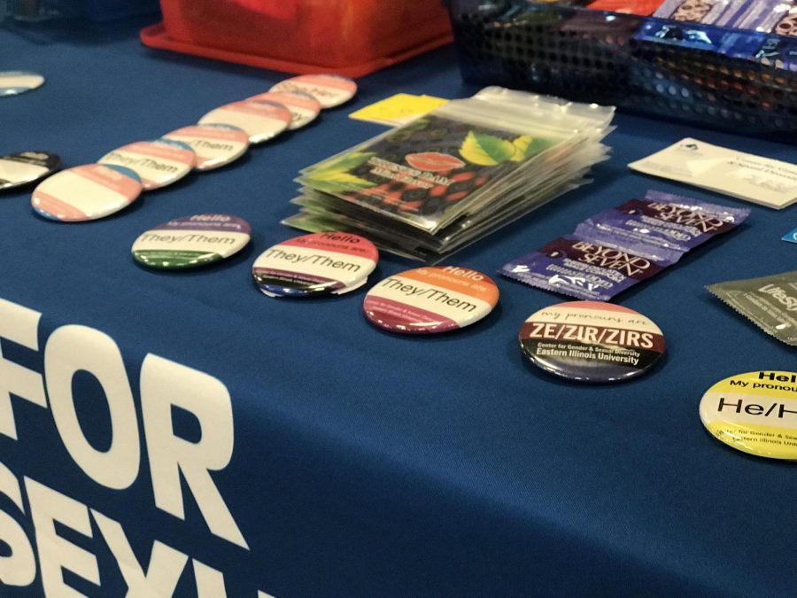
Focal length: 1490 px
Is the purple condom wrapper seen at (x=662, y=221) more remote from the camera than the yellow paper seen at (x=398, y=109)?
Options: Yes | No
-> No
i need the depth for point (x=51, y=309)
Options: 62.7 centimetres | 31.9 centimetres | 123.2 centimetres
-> 62.7 centimetres
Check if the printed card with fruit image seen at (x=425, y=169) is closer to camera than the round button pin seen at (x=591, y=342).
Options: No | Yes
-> No
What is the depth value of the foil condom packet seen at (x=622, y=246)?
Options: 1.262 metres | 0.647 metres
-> 0.647 metres
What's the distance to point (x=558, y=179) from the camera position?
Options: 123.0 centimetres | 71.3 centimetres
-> 71.3 centimetres
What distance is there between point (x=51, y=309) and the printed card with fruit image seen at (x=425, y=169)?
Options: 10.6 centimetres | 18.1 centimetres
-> 18.1 centimetres
